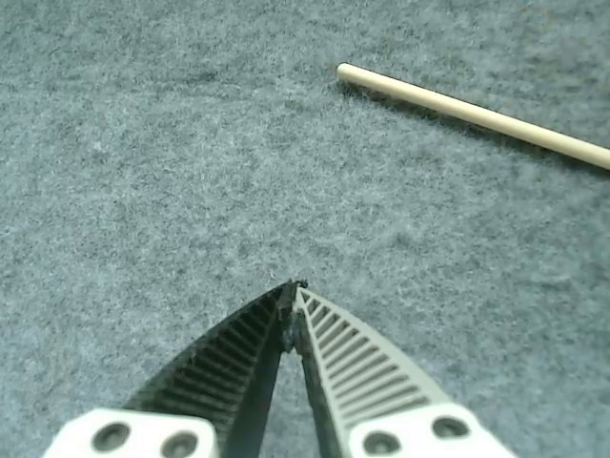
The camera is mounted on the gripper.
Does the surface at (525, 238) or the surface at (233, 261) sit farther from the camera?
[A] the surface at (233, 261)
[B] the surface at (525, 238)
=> [A] the surface at (233, 261)
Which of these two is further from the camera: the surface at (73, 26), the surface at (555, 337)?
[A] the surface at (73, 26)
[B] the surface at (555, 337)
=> [A] the surface at (73, 26)
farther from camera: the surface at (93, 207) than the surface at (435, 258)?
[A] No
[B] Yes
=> [B] Yes
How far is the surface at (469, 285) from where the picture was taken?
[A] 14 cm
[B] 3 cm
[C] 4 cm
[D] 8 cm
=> [A] 14 cm
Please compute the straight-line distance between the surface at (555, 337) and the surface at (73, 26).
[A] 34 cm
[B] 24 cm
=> [B] 24 cm
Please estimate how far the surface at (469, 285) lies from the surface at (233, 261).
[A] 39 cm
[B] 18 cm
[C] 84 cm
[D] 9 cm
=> [D] 9 cm
